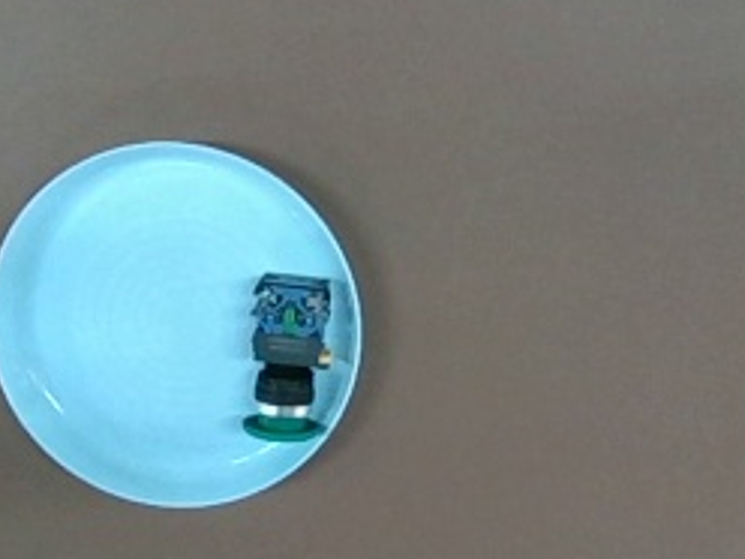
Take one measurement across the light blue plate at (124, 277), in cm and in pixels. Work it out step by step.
Real size ≈ 18.0 cm
Edges: (174, 145), (174, 506)
Apparent size = 506 − 145 = 361 px
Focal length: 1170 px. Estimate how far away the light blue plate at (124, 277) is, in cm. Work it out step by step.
Depth = focal length × real size ÷ apparent size = 1170 × 18.0 ÷ 361 = 58.3 cm
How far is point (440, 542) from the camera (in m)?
0.602
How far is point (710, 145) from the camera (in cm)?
56.0
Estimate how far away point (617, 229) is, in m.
0.569
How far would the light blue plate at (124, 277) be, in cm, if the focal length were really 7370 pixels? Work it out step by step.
Depth = focal length × real size ÷ apparent size = 7370 × 18.0 ÷ 361 = 367.5 cm
